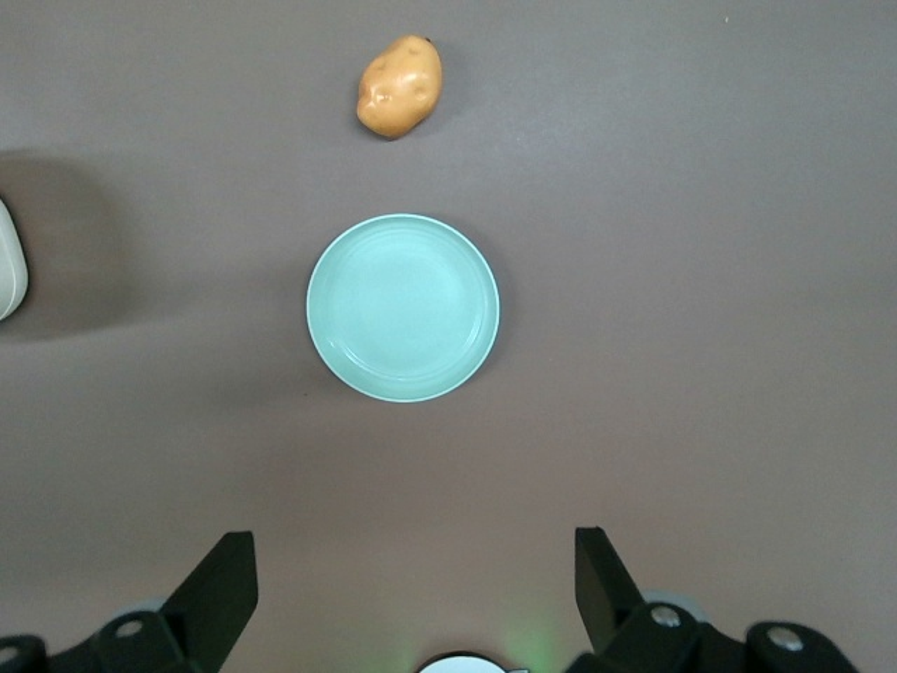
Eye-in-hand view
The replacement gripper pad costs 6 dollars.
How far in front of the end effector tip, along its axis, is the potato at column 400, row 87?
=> 35.3 centimetres
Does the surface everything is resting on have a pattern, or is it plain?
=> The surface is plain grey with no obvious pattern.
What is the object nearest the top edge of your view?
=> A potato
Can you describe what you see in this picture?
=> A light turquoise plate and a yellowish-brown potato sit on a plain grey surface, with a white object partly visible at the left edge and your black gripper fingers at the bottom.
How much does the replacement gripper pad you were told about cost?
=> 6 dollars
